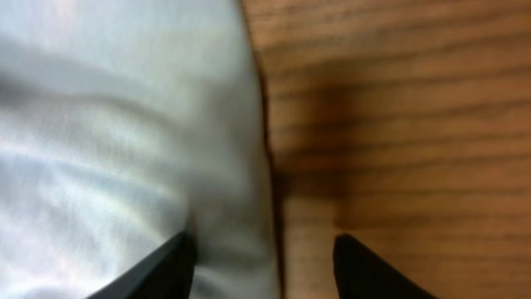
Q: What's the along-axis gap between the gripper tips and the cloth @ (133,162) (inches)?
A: 0.5 in
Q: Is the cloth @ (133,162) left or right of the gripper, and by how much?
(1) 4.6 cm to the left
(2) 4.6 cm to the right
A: 1
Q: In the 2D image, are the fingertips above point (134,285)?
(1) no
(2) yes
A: 2
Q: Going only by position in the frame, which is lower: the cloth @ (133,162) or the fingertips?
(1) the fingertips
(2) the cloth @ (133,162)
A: 1
